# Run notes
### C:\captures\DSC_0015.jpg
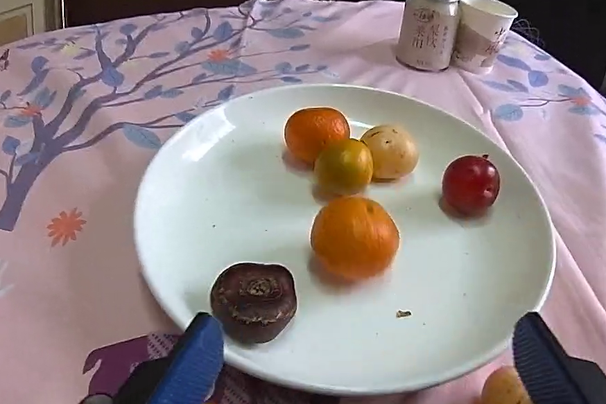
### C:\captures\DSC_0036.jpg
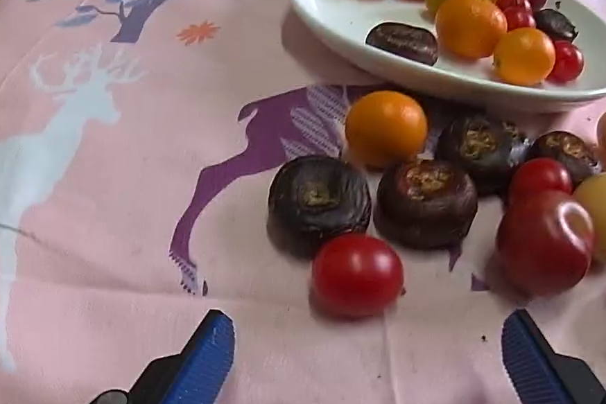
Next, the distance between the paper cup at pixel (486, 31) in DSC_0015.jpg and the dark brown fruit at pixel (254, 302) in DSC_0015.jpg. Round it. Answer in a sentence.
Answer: I get 40 centimetres.
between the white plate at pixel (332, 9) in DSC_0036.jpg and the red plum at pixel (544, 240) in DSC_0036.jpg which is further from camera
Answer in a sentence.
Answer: The white plate is the more distant one.
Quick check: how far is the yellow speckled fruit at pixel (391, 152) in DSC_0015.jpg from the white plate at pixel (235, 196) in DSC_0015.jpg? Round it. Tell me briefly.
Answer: Just about 11 centimetres.
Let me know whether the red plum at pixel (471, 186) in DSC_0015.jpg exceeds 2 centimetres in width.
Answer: yes
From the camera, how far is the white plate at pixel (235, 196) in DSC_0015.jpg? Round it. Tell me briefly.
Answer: Close to 27 centimetres.
